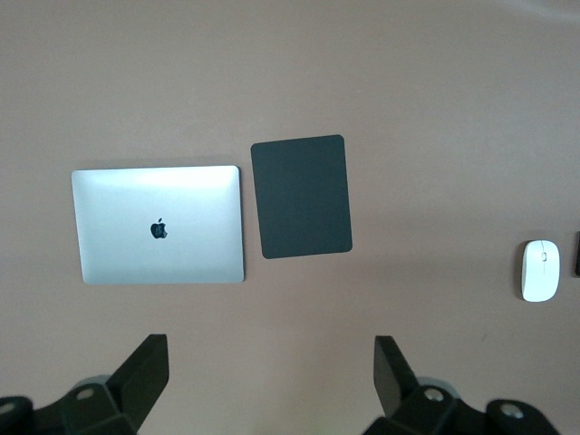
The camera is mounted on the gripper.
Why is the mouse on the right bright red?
It's white, not red.

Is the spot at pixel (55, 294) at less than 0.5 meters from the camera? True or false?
false

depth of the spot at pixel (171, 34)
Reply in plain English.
0.597 meters from the camera.

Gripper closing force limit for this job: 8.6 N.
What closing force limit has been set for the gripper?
8.6 N

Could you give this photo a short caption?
Laptop, mouse pad and mouse on a table

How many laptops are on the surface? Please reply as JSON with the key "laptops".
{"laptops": 1}

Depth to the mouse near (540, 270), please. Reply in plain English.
The camera is 0.609 meters from the mouse near (540, 270).

